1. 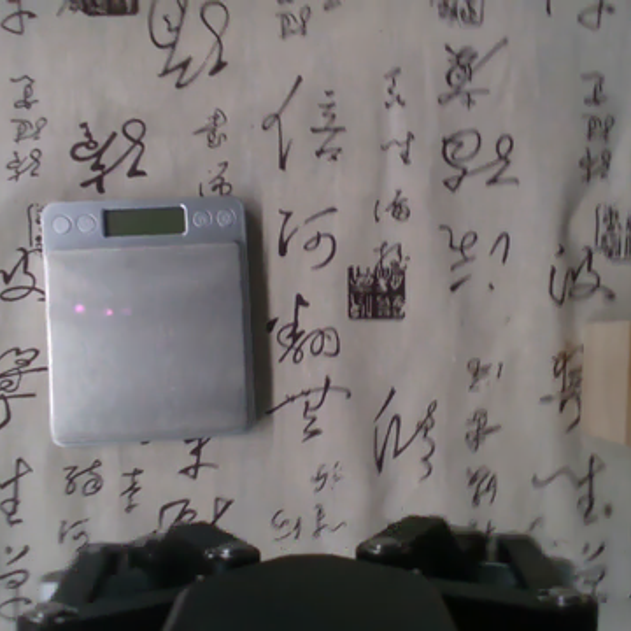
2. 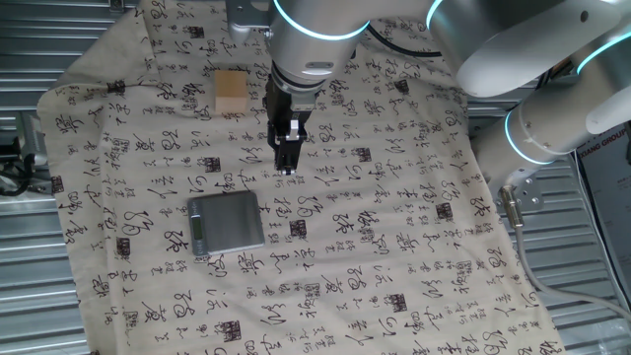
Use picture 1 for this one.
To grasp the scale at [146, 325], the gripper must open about 10.2 centimeters.
